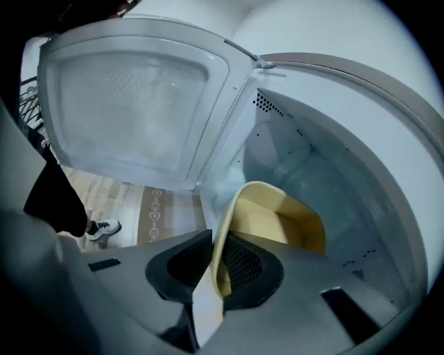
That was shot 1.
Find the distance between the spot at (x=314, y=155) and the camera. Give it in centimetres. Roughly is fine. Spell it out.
twenty-three centimetres
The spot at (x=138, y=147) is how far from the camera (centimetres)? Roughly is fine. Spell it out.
thirteen centimetres
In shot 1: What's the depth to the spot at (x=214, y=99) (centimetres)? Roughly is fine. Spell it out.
ten centimetres
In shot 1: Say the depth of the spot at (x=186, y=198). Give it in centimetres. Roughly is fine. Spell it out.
twenty-two centimetres
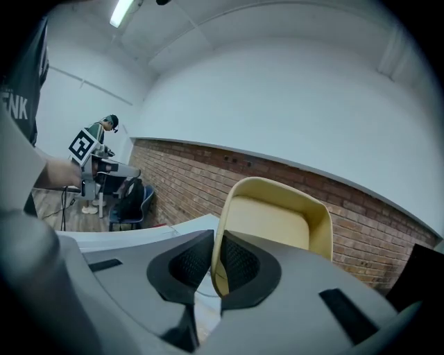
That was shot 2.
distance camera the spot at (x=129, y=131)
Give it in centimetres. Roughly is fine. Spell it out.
one hundred seventy-nine centimetres
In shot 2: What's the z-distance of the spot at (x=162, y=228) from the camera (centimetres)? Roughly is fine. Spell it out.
thirty-one centimetres
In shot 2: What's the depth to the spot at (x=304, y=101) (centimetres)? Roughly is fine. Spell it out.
fifty centimetres
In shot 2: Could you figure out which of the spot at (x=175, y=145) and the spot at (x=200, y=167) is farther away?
the spot at (x=175, y=145)
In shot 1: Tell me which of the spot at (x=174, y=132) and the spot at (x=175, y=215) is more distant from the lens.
the spot at (x=175, y=215)
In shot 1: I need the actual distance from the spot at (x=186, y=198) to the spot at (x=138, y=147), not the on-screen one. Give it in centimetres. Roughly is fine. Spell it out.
thirteen centimetres
